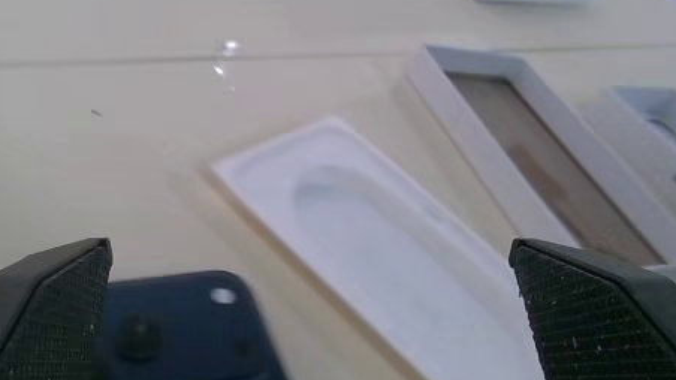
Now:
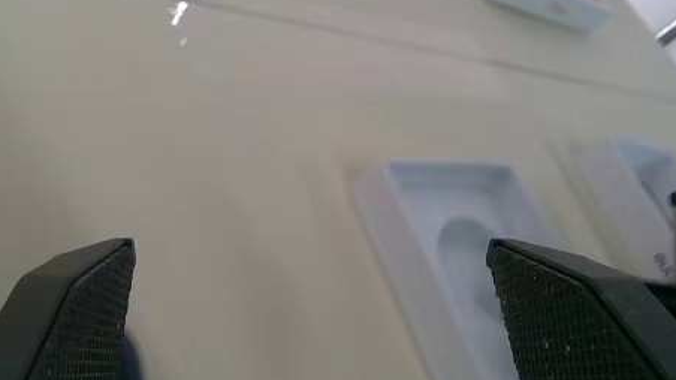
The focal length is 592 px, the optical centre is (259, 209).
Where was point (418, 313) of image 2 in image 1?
[454, 247]
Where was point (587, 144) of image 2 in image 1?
[594, 99]
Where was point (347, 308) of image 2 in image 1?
[395, 251]
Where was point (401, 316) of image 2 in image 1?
[441, 252]
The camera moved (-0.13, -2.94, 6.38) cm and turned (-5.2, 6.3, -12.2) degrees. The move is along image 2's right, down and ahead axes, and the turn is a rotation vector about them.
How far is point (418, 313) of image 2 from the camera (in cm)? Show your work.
In image 1: (454, 247)
Lens distortion: small
With the camera's turn undone = (454, 247) rotated by (5.2, -6.3, 12.2) degrees = (378, 225)
Disparity in y = 225 − 313 = -88 px
Pixels from centre = 225 − 209 = 16 px
Depth = (focal length × move down − pixels from centre × move ahead) / disparity = (592 × (-2.94) − 16 × 6.38) / (-88) = (-1740.48 − 102.08) / (-88) = -1842.56 / (-88) = 20.9 cm
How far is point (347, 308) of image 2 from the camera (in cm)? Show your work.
In image 1: (395, 251)
Lens distortion: small
With the camera's turn undone = (395, 251) rotated by (5.2, -6.3, 12.2) degrees = (322, 218)
Disparity in y = 218 − 308 = -90 px
Pixels from centre = 218 − 209 = 9 px
Depth = (focal length × move down − pixels from centre × move ahead) / disparity = (592 × (-2.94) − 9 × 6.38) / (-90) = (-1740.48 − 57.42) / (-90) = -1797.9 / (-90) = 20.0 cm
